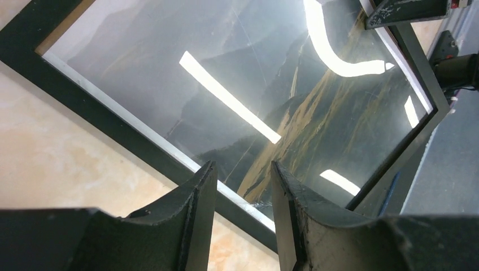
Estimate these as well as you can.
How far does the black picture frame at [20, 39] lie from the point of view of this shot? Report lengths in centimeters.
About 18.9 cm.

